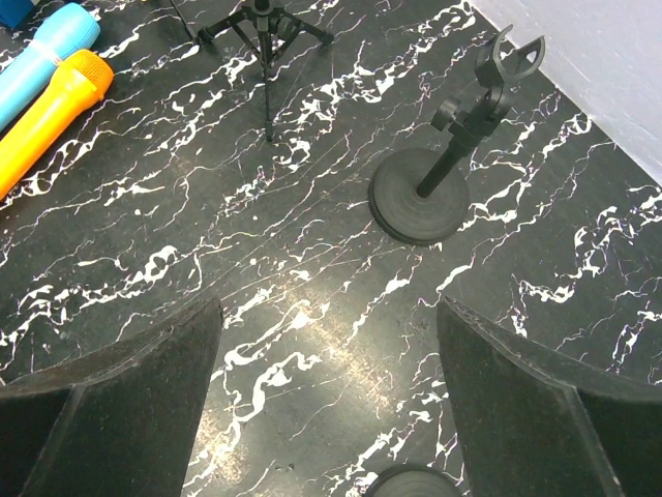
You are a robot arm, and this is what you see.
[request] From the wrist camera view, is the empty round-base stand seen at (x=419, y=198) on the gripper's left side? Answer yes or no.
[reply] no
[request] How far does the TCP still need to travel forward to reach the level of the empty round-base stand seen at (x=419, y=198)? Give it in inches. Tell me briefly.
[reply] 10 inches or so.
